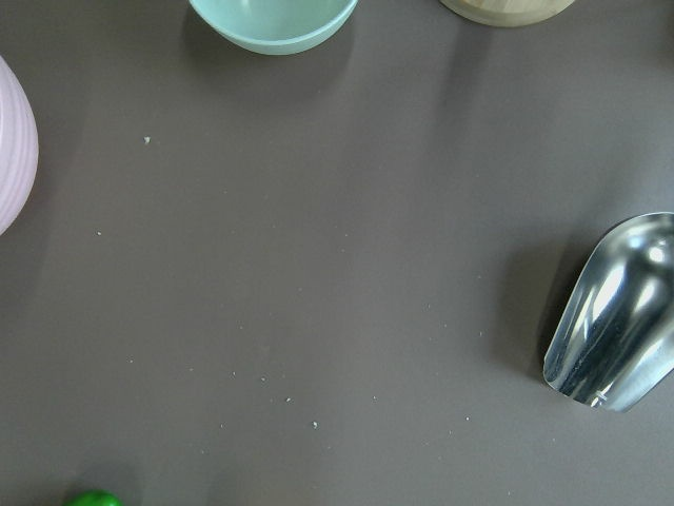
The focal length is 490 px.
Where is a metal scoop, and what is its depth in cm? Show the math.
Location: (609, 353)
Endpoints: (608, 231), (608, 409)
Span in the image = 409 − 231 = 178 px
Physical span ≈ 12.6 cm
Depth = focal length × physical span ÷ span in the image = 490 × 12.6 ÷ 178 = 34.7 cm
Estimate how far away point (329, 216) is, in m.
0.375
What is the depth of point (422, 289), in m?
0.369
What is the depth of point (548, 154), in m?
0.374
